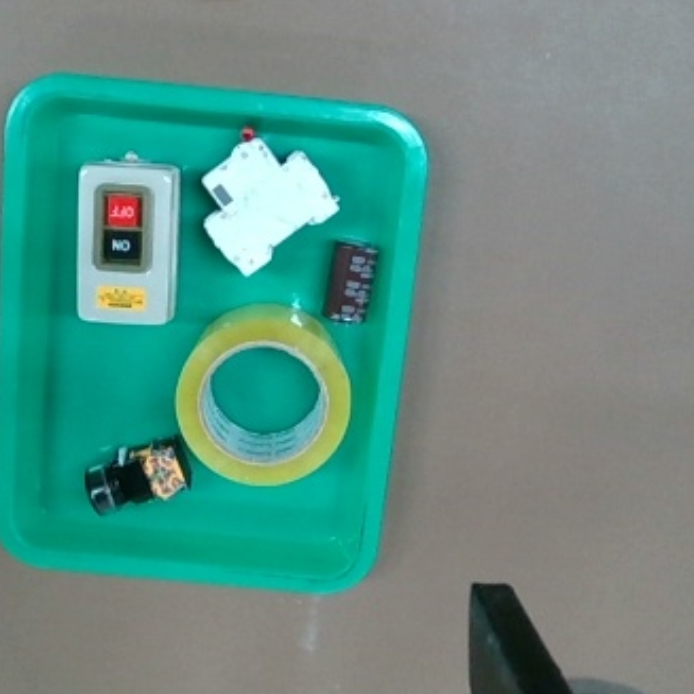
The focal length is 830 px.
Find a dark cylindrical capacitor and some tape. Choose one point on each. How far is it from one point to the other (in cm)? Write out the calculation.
Dark cylindrical capacitor: at (353, 259), depth ≈ 52.3 cm
Tape: at (249, 457), depth ≈ 53.3 cm
Difference in the image plane ≈ 14.4 cm
Depth difference = 53.3 - 52.3 = 1.0 cm
Distance = sqrt(difference in the image plane^2 + depth difference^2) = sqrt(14.4^2 + 1.0^2) = 14.4 cm
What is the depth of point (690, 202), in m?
0.544
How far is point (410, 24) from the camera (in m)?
0.521
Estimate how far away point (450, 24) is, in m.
0.521
